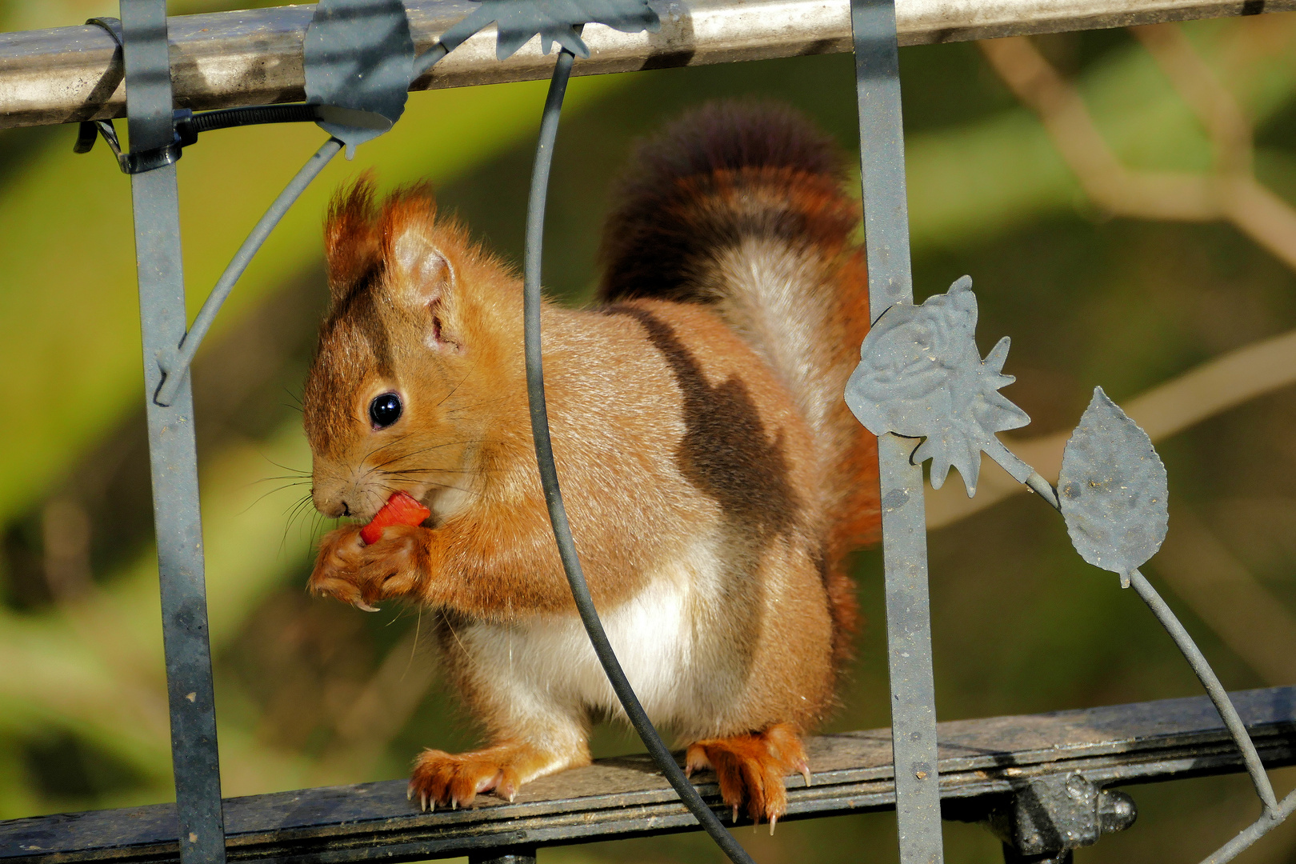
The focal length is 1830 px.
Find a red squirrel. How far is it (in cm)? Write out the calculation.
Position in the image: (631, 446)
Edge pixels: (579, 762), (658, 135)
Size in the image = sqrt((658 - 579)^2 + (762 - 135)^2) = 632 px
True size ≈ 20.6 cm
Depth = focal length * true size / size in the image = 1830 * 20.6 / 632 = 59.6 cm
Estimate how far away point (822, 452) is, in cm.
64.4
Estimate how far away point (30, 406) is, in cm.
77.9
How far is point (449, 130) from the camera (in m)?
0.81
